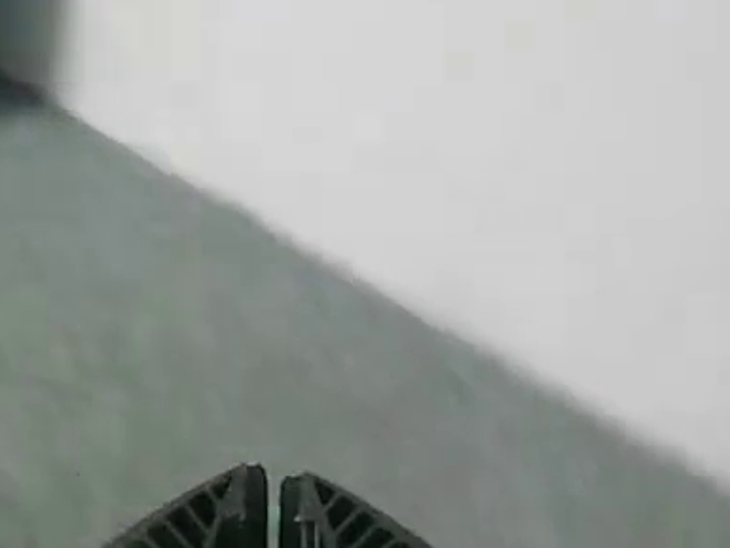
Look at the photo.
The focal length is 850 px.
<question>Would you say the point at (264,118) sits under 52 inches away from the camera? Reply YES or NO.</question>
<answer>YES.</answer>
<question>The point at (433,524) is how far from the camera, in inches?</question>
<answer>Approximately 16 inches.</answer>
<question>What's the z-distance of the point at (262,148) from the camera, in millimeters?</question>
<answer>The depth is 554 millimeters.</answer>
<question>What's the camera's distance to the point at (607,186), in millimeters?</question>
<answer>It's roughly 447 millimeters from the lens.</answer>
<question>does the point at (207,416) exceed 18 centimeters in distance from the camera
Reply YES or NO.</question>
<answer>YES.</answer>
